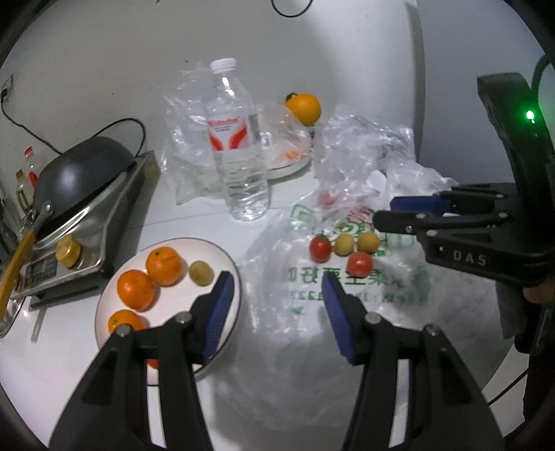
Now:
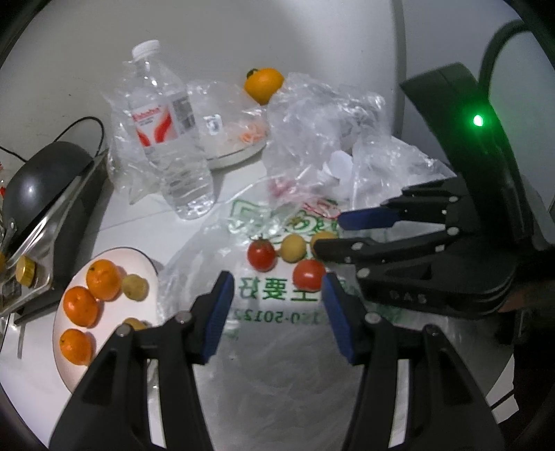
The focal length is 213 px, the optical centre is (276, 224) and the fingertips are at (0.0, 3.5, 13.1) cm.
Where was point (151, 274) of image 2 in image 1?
[223, 262]
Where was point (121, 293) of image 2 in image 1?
[183, 279]
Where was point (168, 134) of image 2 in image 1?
[242, 143]
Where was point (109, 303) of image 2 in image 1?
[166, 289]
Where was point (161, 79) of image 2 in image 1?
[238, 94]
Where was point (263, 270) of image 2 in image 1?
[320, 261]
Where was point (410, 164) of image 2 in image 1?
[430, 182]
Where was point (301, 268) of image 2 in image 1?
[354, 258]
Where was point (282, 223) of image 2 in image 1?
[333, 226]
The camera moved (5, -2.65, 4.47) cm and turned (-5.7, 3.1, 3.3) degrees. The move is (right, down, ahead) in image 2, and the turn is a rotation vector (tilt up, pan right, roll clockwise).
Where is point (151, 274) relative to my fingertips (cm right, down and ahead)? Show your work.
In image 1: (223, 262)
Lens distortion: too large to triangulate
Depth ≈ 17.1 cm
Right of the camera ≈ -11.7 cm
Down from the camera ≈ 4.8 cm
Offset = (right, down, depth) − fingertips = (-11.7, 4.8, 17.1) − (0.0, 3.5, 13.1) = (-11.7, 1.3, 4.0) cm
Between the fingers? no
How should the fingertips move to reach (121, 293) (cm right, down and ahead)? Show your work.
In image 1: (183, 279)
Lens distortion: too large to triangulate
Depth ≈ 17.8 cm
Right of the camera ≈ -16.8 cm
Down from the camera ≈ 7.6 cm
Offset = (right, down, depth) − fingertips = (-16.8, 7.6, 17.8) − (0.0, 3.5, 13.1) = (-16.8, 4.1, 4.7) cm
Between the fingers? no
